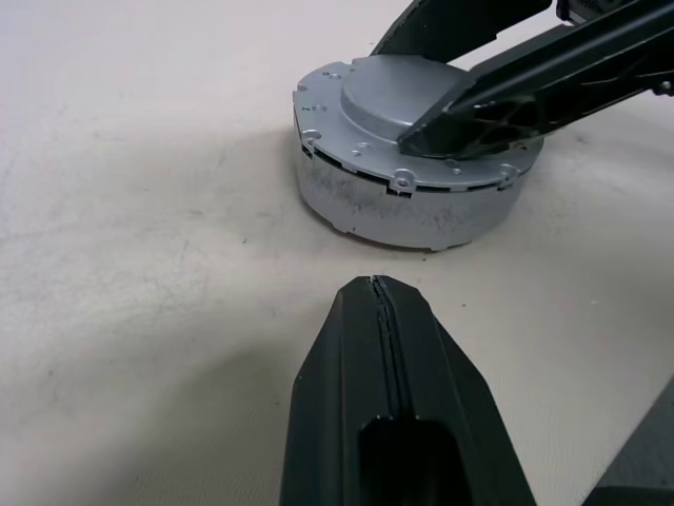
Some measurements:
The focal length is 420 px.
motor housing in frame = yes
more remote of the point at (206, 192) and the point at (140, 247) = point at (206, 192)
